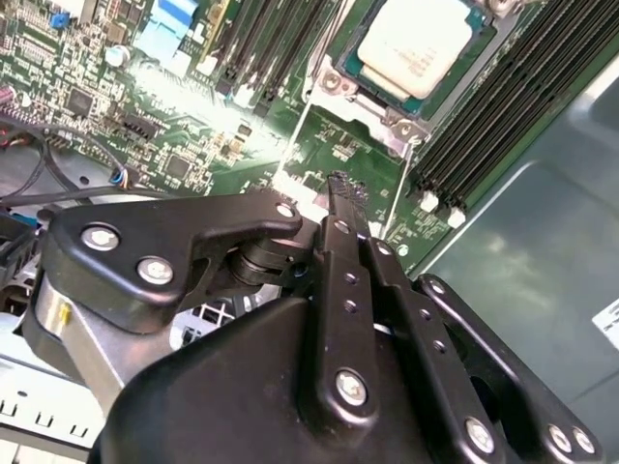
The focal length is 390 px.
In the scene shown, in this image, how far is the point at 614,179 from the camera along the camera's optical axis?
0.161 meters

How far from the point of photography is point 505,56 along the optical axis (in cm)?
18.8

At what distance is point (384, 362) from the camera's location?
0.273 ft

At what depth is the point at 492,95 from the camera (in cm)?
19.7

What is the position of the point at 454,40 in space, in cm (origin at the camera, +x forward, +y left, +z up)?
(17.8, -6.8, 8.9)

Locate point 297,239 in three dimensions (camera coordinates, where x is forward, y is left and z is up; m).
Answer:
(0.115, 0.003, -0.003)

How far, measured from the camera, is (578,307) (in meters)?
0.149

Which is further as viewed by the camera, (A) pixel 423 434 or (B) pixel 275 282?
(B) pixel 275 282

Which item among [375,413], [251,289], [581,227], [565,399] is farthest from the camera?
[581,227]

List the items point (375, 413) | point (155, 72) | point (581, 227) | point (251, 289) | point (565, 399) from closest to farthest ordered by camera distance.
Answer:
point (375, 413) → point (251, 289) → point (565, 399) → point (581, 227) → point (155, 72)

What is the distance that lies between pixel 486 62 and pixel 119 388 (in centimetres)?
20.7

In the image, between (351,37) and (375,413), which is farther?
(351,37)

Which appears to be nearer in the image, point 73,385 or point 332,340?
point 332,340

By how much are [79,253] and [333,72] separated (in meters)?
0.156

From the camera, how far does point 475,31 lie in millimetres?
180

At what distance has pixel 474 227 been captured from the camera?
0.227 metres

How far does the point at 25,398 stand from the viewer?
0.200 m

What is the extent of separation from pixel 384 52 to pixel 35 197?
198 mm

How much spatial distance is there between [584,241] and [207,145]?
18.8cm

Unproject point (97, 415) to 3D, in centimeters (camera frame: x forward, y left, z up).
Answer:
(20.9, 11.6, -10.2)

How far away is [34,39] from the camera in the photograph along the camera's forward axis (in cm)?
18.5

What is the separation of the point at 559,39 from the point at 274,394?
21.2cm

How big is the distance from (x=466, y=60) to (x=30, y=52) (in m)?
0.216
